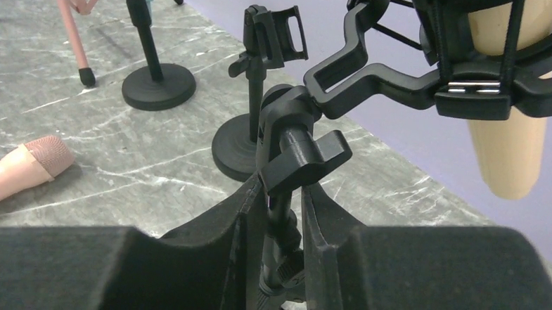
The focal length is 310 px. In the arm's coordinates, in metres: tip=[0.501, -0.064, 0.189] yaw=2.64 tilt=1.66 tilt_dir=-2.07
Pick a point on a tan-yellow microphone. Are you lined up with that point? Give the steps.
Tan-yellow microphone: pixel (503, 166)
Spot straight below the gripper: (283, 178)
Offset right in the image ≈ 0.119 m
Offset up in the image ≈ 0.014 m
Image right, in the arm's axes = (cos(yaw), sin(yaw)) = (cos(2.64), sin(2.64)) = (-0.877, 0.481)
Image up, in the arm's axes = (-sin(yaw), cos(yaw)) = (-0.481, -0.877)
Move = offset right * image right + offset up * image up = 0.119 * (-0.877, 0.481) + 0.014 * (-0.481, -0.877) = (-0.111, 0.045) m
Goal = tip + move = (0.501, -0.064) + (-0.111, 0.045) = (0.390, -0.019) m
Distance to move = sqrt((-0.111)^2 + 0.045^2) = 0.120 m
Lined up (within 0.02 m)? 0.120 >= 0.02, so no
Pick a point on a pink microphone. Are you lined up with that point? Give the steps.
Pink microphone: pixel (42, 158)
Spot straight below the gripper: (283, 178)
Offset right in the image ≈ -0.255 m
Offset up in the image ≈ 0.125 m
Image right, in the arm's axes = (cos(yaw), sin(yaw)) = (cos(2.64), sin(2.64)) = (-0.877, 0.481)
Image up, in the arm's axes = (-sin(yaw), cos(yaw)) = (-0.481, -0.877)
Move = offset right * image right + offset up * image up = -0.255 * (-0.877, 0.481) + 0.125 * (-0.481, -0.877) = (0.164, -0.232) m
Goal = tip + move = (0.501, -0.064) + (0.164, -0.232) = (0.665, -0.296) m
Distance to move = sqrt(0.164^2 + (-0.232)^2) = 0.284 m
Lined up (within 0.02 m)? 0.284 >= 0.02, so no
